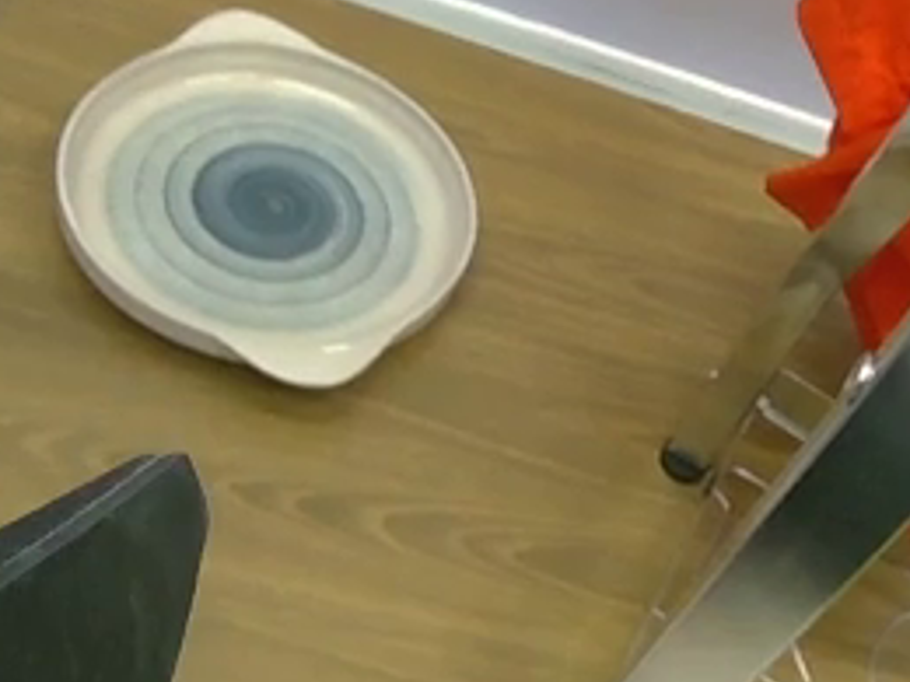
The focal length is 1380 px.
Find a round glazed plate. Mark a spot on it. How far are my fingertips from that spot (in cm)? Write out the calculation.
Where the fingertips would meet: pixel (570, 490), depth: about 14.9 cm
Round glazed plate: pixel (264, 204), depth: about 63.1 cm
Ahead = object depth - fingertip depth = 63.1 - 14.9 = 48.2 cm
Right of the fingertips: about -16.2 cm
Down from the fingertips: about -7.1 cm
Total distance = sqrt(ahead^2 + right^2 + down^2) = sqrt(48.2^2 + (-16.2)^2 + (-7.1)^2) = 51.3 cm
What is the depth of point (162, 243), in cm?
59.9
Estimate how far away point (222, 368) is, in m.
0.585
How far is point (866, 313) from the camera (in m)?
0.589
